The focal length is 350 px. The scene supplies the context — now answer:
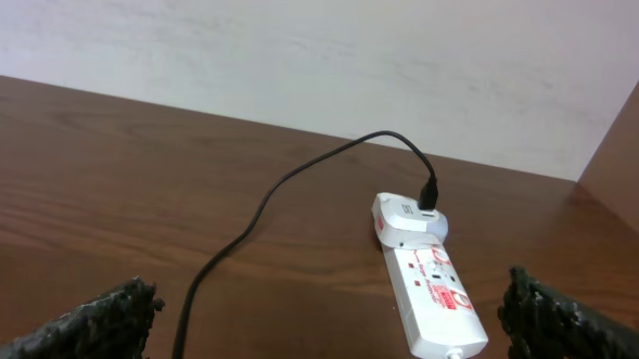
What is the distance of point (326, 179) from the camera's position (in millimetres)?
485

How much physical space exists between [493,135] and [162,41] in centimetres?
57.6

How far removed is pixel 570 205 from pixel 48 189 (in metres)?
0.718

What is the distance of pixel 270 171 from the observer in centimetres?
47.4

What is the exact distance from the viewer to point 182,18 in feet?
1.735

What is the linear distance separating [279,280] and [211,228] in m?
0.094

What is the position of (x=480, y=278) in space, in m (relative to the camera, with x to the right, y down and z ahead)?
(0.170, 0.105, 0.370)

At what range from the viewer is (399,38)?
547 millimetres

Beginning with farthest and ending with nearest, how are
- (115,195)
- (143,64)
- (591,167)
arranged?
(591,167)
(143,64)
(115,195)

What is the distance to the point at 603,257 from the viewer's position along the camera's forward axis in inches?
17.76

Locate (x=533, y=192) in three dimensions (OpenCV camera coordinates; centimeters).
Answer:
(35.7, 2.2, 58.5)

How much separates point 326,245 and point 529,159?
0.492 m

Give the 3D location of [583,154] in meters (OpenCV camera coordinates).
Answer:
(0.490, -0.046, 0.649)

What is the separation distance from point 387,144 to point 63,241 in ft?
1.607

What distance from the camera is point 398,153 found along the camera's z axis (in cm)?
61.2

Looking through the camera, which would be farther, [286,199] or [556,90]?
[556,90]

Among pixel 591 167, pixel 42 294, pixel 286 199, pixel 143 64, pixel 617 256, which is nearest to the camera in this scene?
pixel 42 294

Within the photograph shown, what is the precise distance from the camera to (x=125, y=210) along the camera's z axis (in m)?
0.354

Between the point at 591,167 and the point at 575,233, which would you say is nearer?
the point at 575,233

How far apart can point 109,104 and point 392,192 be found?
459mm

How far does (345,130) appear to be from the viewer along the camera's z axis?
62.0 cm

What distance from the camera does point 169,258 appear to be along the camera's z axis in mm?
313

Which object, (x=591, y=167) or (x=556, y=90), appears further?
(x=591, y=167)
